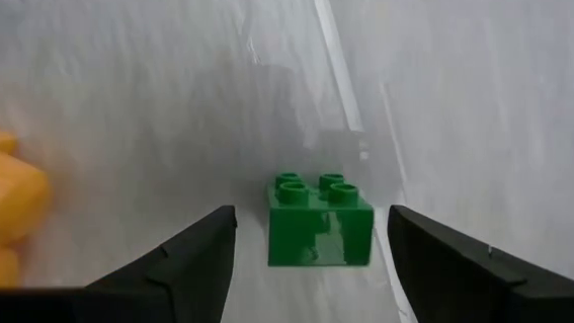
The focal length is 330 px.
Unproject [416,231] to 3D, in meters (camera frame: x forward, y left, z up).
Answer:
(0.088, -0.034, -0.019)

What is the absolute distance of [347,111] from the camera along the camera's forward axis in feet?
0.447

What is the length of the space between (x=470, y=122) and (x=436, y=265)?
3.40 inches

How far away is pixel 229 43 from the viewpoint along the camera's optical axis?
0.127 meters

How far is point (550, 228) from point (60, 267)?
218 mm

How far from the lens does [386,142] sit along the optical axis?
0.140 metres

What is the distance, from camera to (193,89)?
0.128 meters

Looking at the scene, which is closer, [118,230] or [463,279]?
[463,279]

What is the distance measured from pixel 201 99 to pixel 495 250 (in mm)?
107

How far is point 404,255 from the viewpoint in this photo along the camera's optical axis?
0.314 feet

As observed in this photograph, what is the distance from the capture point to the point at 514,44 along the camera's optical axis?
5.50 inches

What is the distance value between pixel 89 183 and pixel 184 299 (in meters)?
0.090

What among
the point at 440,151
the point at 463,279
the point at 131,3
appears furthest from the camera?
the point at 440,151

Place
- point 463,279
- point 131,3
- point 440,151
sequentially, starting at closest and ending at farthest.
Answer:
point 463,279 → point 131,3 → point 440,151

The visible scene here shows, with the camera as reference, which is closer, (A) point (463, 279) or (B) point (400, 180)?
(A) point (463, 279)

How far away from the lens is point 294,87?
5.21 inches

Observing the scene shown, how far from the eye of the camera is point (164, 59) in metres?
0.125

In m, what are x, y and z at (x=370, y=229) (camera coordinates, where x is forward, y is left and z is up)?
(0.099, -0.025, -0.020)

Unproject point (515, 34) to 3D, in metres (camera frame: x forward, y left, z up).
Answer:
(0.139, -0.095, 0.052)

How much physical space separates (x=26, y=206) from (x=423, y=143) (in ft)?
0.489

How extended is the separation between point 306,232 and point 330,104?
59 millimetres

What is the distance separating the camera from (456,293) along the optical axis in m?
0.073
